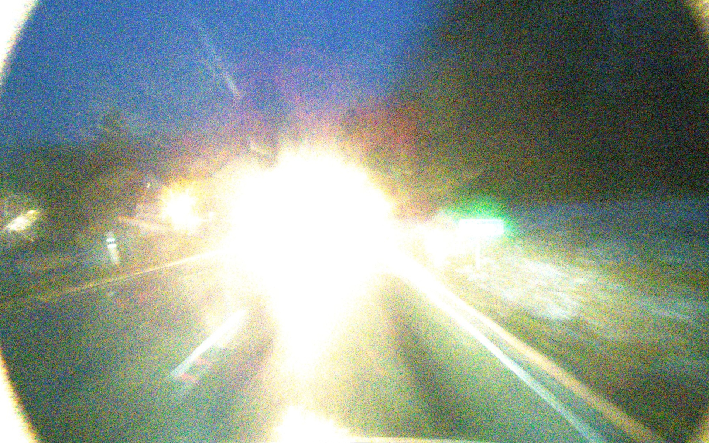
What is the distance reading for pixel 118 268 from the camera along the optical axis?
615 inches

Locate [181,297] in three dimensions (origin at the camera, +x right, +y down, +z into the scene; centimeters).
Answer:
(-342, 145, 1144)

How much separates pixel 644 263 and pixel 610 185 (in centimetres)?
657

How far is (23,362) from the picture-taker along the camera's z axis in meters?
6.17

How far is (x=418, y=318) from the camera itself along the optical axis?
898 centimetres

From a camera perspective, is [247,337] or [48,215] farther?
[48,215]

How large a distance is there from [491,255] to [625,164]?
386 centimetres

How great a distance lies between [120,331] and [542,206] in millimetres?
13235

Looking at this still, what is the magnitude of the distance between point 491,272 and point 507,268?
42 cm

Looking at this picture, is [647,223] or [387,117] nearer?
[647,223]

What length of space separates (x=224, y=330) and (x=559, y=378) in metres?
4.36

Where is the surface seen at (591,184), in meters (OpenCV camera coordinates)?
(5.98, -0.83, 15.43)

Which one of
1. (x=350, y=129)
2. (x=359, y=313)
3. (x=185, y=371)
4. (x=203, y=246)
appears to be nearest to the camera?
(x=185, y=371)

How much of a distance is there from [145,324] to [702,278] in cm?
731

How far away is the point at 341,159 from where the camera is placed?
66.2 m

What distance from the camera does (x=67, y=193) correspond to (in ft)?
230

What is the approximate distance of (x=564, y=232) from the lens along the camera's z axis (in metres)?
12.8

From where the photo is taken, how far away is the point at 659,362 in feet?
20.2

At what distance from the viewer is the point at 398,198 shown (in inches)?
2618

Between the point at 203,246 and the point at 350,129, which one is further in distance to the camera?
the point at 350,129

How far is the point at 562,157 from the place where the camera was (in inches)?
723

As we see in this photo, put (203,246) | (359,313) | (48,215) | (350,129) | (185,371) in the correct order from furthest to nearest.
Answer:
(48,215), (350,129), (203,246), (359,313), (185,371)

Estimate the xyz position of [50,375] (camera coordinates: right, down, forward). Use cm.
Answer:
(-295, 144, 569)
